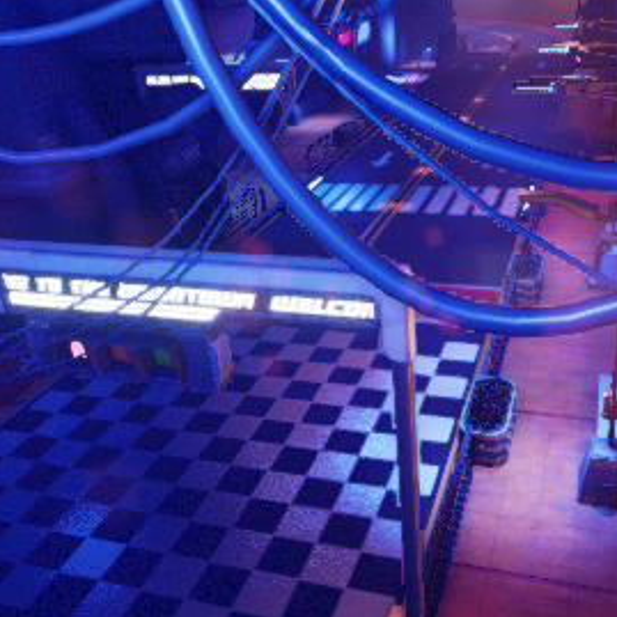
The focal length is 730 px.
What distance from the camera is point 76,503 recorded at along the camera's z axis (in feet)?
53.4

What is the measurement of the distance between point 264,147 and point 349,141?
37342 mm

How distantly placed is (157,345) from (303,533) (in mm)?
7500

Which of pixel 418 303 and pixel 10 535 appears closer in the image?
pixel 418 303

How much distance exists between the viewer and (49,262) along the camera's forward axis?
8731 millimetres

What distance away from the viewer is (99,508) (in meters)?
16.0

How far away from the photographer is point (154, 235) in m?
28.1

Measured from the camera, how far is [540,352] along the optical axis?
19327 millimetres

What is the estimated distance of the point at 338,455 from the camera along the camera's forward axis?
1669cm

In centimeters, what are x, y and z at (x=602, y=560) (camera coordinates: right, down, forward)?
(527, 450, 1282)

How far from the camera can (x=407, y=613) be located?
930cm

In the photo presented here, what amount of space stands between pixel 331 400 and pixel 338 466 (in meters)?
2.67

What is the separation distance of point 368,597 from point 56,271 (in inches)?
316

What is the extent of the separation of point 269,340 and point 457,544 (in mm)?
9820

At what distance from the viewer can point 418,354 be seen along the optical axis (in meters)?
20.3

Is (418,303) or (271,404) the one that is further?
(271,404)

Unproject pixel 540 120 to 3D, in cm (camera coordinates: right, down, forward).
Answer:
(1428, -1151, 4361)

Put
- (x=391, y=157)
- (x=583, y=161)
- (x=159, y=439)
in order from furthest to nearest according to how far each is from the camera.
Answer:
1. (x=391, y=157)
2. (x=159, y=439)
3. (x=583, y=161)

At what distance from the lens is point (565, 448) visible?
15676 millimetres

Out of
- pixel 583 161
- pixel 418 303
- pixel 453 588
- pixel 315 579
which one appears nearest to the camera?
pixel 583 161

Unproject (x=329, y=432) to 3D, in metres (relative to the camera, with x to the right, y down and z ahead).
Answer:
(0.56, 2.93, 17.51)

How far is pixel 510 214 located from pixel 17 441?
20.1 metres

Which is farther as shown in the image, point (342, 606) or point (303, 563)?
point (303, 563)
